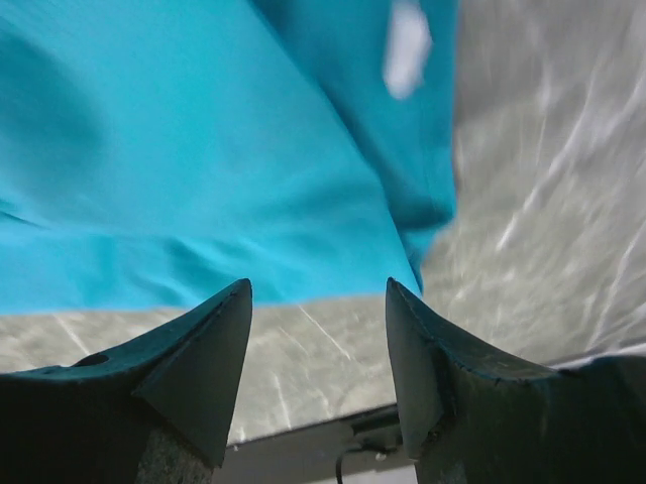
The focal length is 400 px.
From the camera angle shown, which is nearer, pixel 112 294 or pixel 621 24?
pixel 621 24

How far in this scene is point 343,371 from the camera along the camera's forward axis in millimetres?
304

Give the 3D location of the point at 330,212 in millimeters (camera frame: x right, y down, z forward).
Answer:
(0, -14, 201)

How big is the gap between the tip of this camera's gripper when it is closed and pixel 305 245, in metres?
0.066

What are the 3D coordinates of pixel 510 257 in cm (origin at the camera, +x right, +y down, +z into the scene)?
(10.5, 1.0, 23.1)

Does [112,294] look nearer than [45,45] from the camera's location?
No

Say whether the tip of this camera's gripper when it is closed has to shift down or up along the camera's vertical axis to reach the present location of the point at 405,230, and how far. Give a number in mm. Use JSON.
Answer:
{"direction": "up", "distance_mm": 23}

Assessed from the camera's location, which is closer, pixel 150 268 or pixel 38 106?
pixel 38 106

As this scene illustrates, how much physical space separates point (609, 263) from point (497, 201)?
9.6 centimetres

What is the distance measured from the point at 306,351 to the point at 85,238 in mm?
158

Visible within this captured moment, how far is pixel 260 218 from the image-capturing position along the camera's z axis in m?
0.199

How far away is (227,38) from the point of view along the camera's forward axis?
0.476ft

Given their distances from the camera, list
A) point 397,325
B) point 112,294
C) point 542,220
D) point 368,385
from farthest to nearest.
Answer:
point 368,385 > point 112,294 > point 542,220 > point 397,325

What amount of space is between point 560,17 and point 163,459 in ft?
0.622

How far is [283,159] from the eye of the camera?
0.176 m

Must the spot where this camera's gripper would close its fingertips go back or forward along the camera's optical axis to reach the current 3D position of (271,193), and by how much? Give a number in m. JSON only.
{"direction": "forward", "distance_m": 0.039}

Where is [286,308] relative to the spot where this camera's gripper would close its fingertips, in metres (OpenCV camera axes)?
(-0.023, 0.025, 0.104)

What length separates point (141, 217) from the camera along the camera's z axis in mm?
202

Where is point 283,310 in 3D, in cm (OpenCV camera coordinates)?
(-3.1, 4.5, 25.4)

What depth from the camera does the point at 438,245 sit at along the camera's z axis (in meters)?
0.223

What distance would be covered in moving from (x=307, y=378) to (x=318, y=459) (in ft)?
0.502

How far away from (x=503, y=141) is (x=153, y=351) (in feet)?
0.554

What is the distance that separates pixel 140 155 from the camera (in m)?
0.176

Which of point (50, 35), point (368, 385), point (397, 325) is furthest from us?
point (368, 385)

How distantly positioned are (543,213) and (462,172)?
0.056m

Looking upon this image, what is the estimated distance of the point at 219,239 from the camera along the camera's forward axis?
0.212m

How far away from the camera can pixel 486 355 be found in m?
0.079
